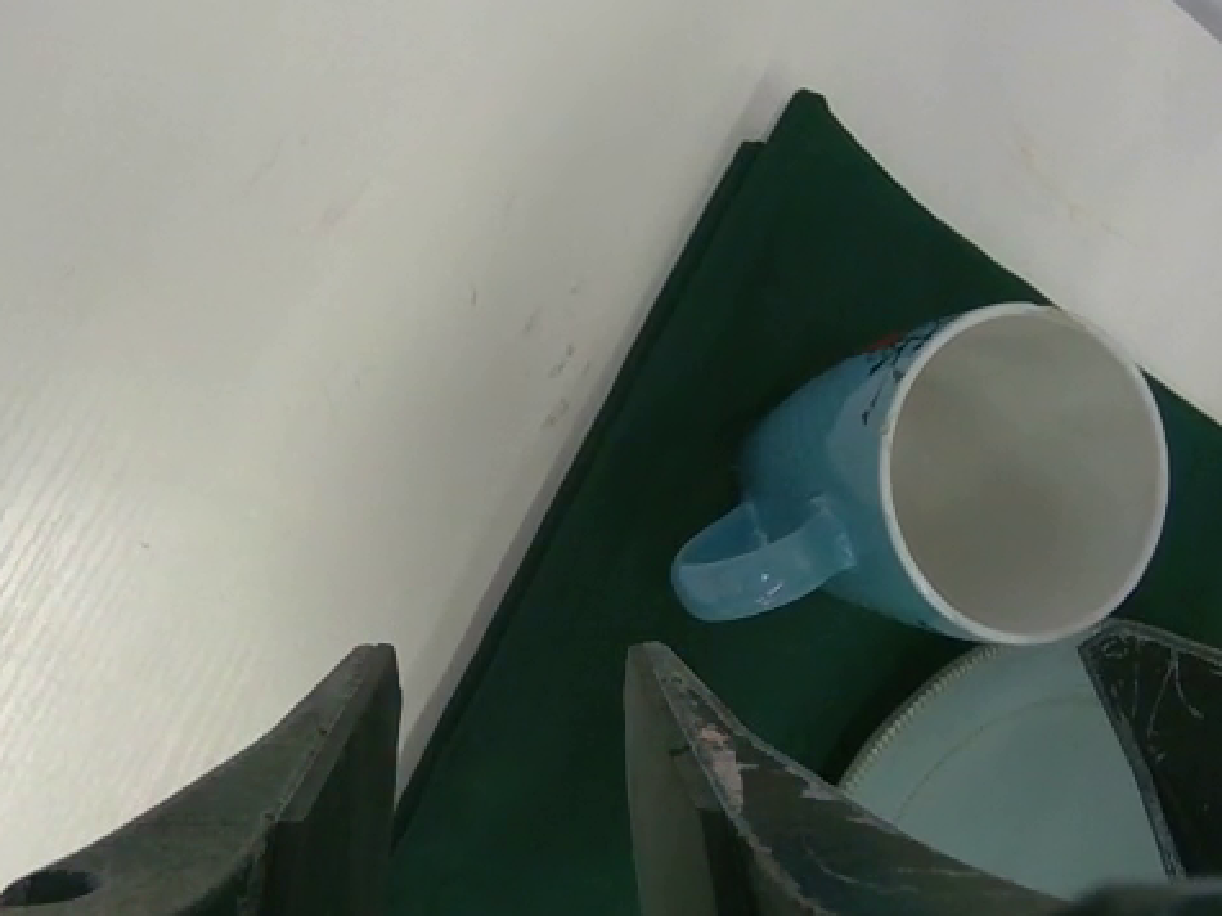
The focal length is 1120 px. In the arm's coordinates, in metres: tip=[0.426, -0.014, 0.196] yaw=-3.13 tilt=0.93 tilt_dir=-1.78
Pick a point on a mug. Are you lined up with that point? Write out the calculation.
Mug: at (960, 487)
Where the gripper would land, going straight down: (339, 606)
Error right in the picture ≈ 0.176 m
Error up in the picture ≈ 0.034 m
Picture right, in the arm's axes = (cos(yaw), sin(yaw)) = (cos(-3.13), sin(-3.13)) = (-1.000, -0.012)
Picture up, in the arm's axes = (-sin(yaw), cos(yaw)) = (0.012, -1.000)
Move = error right × picture right + error up × picture up = 0.176 × (-1.000, -0.012) + 0.034 × (0.012, -1.000) = (-0.176, -0.036) m
New position = tip + move = (0.426, -0.014) + (-0.176, -0.036) = (0.250, -0.050) m
Length of the move = √((-0.176)² + (-0.036)²) = 0.180 m
Lined up (within 0.02 m)? 0.180 ≥ 0.02, so no
